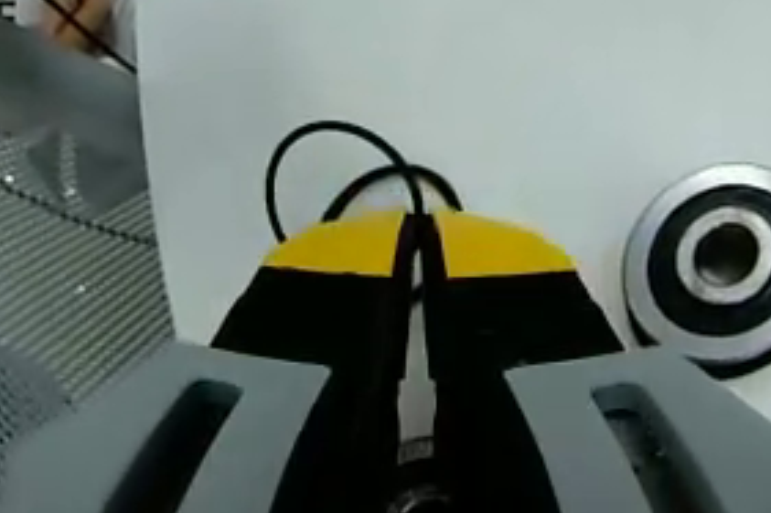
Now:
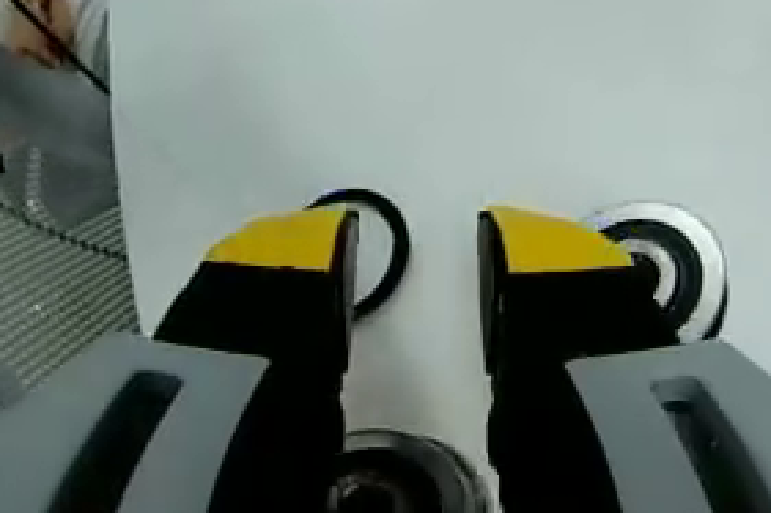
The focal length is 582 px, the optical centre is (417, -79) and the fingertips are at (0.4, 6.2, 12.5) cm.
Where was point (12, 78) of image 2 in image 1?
[37, 62]
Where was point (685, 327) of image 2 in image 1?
out of view
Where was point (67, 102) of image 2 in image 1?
[89, 82]
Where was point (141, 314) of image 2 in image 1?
[173, 305]
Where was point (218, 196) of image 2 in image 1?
[254, 172]
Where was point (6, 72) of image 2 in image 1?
[32, 57]
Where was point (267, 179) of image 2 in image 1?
[305, 163]
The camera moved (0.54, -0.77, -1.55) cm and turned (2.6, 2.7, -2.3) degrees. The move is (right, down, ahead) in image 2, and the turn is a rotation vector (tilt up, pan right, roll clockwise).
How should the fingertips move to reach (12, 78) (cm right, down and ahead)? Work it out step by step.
Same point in image 1: (37, 62)
Lens distortion: too large to triangulate
Depth by eye ≈ 24.4 cm
Right of the camera ≈ -21.4 cm
Down from the camera ≈ 8.3 cm
Offset = (right, down, depth) - fingertips = (-21.4, 8.3, 24.4) - (0.4, 6.2, 12.5) = (-21.8, 2.1, 11.9) cm
Between the fingers? no
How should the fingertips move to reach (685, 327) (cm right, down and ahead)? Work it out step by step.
Same point in image 1: out of view, so can't triangulate
Depth by eye ≈ 8.8 cm
Right of the camera ≈ 5.5 cm
Down from the camera ≈ 8.3 cm
Offset = (right, down, depth) - fingertips = (5.5, 8.3, 8.8) - (0.4, 6.2, 12.5) = (5.1, 2.1, -3.7) cm
Between the fingers? no
